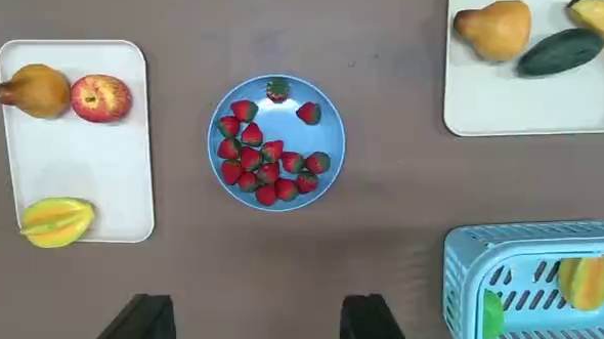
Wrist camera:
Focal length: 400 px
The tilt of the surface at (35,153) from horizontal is 0 deg.
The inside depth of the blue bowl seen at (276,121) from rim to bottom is 20 mm.
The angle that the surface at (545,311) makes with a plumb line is 90 deg.
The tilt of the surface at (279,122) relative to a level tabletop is 1 deg.
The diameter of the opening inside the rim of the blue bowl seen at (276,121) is 189 mm.
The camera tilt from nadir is 10 deg.
